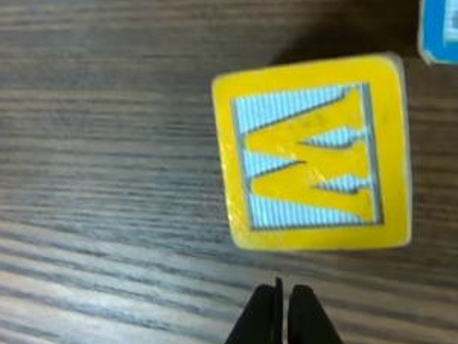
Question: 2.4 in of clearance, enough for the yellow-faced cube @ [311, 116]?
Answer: yes

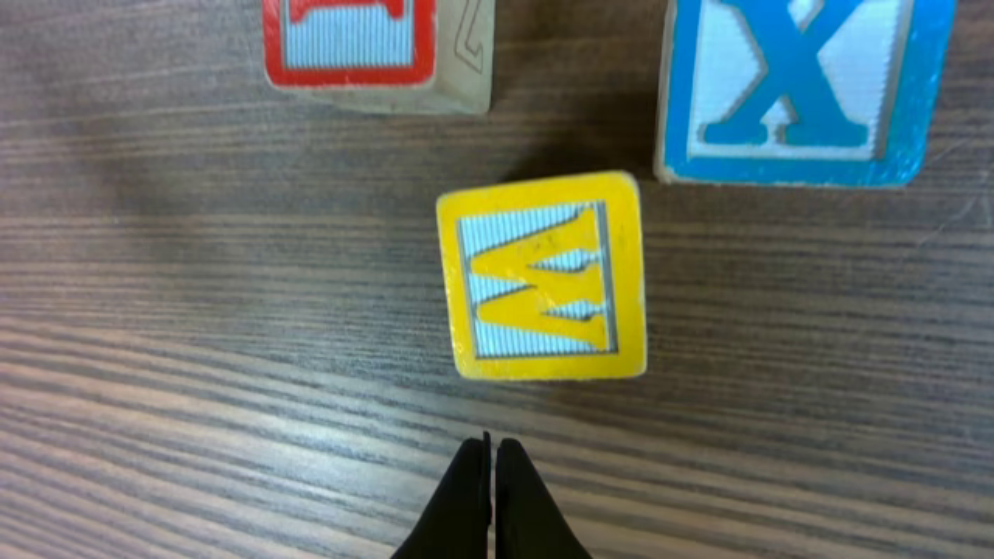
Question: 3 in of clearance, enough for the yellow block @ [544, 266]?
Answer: yes

